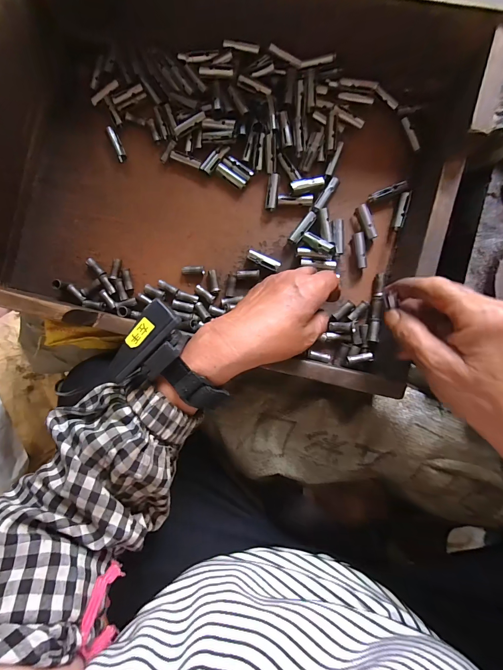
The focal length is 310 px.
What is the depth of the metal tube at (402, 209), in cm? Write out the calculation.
Edges: (406, 192), (396, 230)
True size ≈ 4.2 cm
Size in the image = √((406 - 396)² + (230 - 192)²) = 39 px
Distance = focal length · true size / size in the image = 310 · 4.2 / 39 = 33.4 cm
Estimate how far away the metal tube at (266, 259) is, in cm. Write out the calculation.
Edges: (247, 254), (279, 268)
True size ≈ 3.9 cm
Size in the image = √((279 - 247)² + (268 - 254)²) = 35 px
Distance = focal length · true size / size in the image = 310 · 3.9 / 35 = 34.5 cm
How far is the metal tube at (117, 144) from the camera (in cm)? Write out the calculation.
Edges: (108, 125), (124, 162)
True size ≈ 4.6 cm
Size in the image = √((124 - 108)² + (162 - 125)²) = 40 px
Distance = focal length · true size / size in the image = 310 · 4.6 / 40 = 35.6 cm
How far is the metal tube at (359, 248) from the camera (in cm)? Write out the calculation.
Edges: (358, 232), (362, 270)
True size ≈ 4.1 cm
Size in the image = √((362 - 358)² + (270 - 232)²) = 38 px
Distance = focal length · true size / size in the image = 310 · 4.1 / 38 = 33.4 cm
